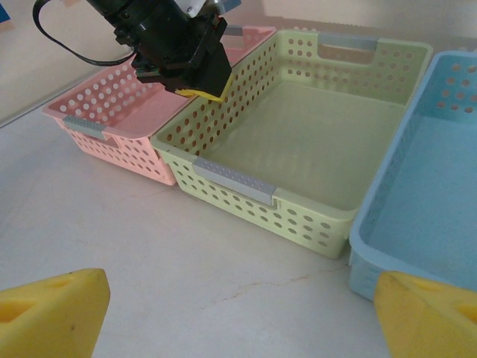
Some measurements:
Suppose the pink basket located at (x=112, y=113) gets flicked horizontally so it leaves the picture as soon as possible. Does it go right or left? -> left
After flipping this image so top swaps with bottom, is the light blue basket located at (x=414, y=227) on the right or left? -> right
